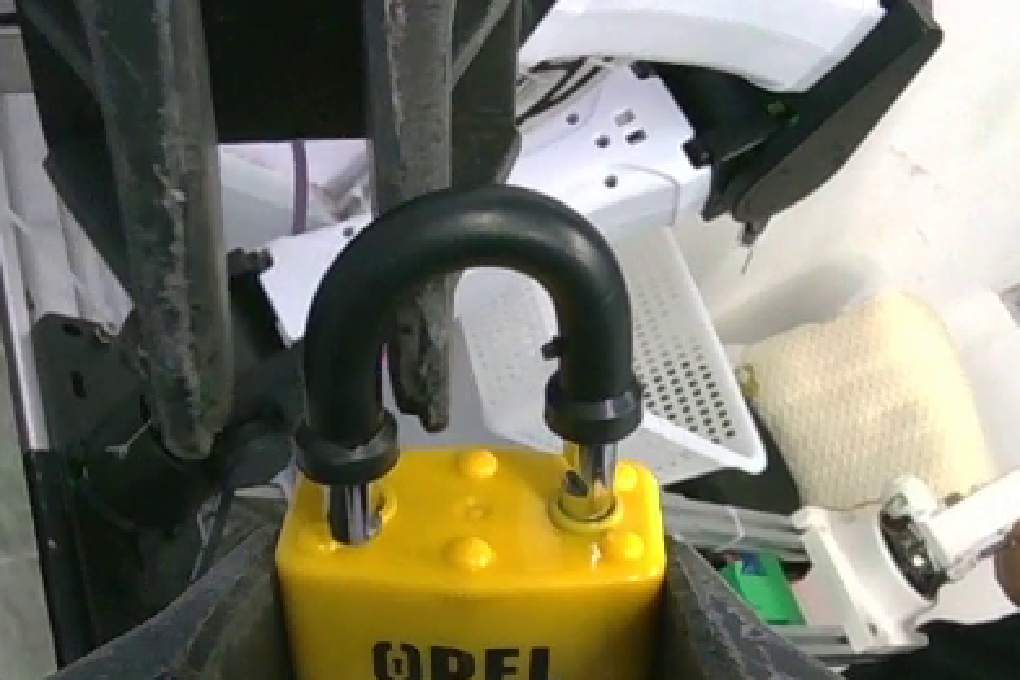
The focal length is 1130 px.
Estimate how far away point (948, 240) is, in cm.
198.7
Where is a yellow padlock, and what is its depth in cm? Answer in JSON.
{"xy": [468, 559], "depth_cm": 12.3}
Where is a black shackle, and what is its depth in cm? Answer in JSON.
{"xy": [491, 227], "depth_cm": 10.6}
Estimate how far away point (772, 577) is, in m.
1.05
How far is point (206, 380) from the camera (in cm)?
11.7
